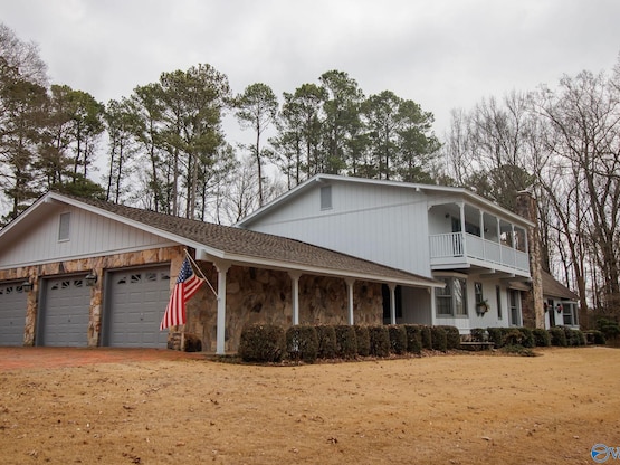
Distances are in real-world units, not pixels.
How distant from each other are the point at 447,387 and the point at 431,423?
8.35 feet

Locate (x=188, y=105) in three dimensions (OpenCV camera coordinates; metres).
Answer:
(-6.18, -6.43, 27.26)

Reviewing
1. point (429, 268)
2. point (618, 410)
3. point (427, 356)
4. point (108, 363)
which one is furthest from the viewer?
point (429, 268)

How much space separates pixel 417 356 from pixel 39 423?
9.53 metres

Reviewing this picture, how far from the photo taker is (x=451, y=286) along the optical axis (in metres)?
20.0

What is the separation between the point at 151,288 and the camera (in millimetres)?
13291

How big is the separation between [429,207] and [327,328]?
936 cm

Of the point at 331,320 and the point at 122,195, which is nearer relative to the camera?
the point at 331,320

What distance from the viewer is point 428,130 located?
112ft

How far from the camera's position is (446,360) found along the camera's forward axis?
12.1m

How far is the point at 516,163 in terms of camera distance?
109ft

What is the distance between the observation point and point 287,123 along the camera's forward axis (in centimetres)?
3217

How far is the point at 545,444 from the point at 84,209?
13.1m

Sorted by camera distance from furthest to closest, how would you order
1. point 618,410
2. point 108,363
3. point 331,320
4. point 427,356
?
point 331,320 → point 427,356 → point 108,363 → point 618,410

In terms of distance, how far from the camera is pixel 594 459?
477 centimetres

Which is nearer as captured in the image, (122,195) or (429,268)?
(429,268)

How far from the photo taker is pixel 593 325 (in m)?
30.7

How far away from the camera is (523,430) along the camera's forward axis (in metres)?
5.59

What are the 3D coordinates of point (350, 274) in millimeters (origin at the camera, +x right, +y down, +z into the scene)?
(1112, 1160, 15002)

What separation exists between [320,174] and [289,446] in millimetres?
17101

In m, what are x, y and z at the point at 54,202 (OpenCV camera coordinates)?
(-7.40, -0.86, 15.50)

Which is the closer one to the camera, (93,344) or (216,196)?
(93,344)

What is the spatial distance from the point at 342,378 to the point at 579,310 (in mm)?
30004
